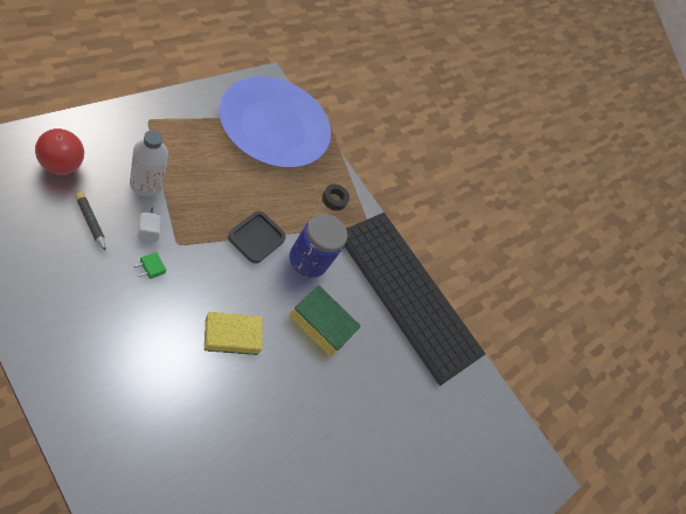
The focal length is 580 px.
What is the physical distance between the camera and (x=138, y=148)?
97.3 cm

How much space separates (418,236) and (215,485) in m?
1.519

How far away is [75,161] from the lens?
98.2 centimetres

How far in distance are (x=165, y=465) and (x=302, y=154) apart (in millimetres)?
679

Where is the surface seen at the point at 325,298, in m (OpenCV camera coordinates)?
(-0.032, 0.075, 1.051)

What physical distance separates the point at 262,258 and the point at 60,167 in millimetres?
385

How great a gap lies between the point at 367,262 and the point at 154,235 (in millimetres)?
414

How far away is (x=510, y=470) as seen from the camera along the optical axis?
3.511 feet

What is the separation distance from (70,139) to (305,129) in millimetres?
501

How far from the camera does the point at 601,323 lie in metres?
2.382

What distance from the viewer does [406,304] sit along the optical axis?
1141 millimetres

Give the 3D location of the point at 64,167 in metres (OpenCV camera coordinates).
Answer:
(-0.481, -0.155, 0.975)

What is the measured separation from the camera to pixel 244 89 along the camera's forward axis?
125.5cm

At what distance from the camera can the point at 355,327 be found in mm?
1046

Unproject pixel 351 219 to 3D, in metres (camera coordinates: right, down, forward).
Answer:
(0.016, -0.080, 1.213)

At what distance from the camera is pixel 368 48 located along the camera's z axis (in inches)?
105.63

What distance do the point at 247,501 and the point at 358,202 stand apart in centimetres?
64.0

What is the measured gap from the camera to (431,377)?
110.2 centimetres
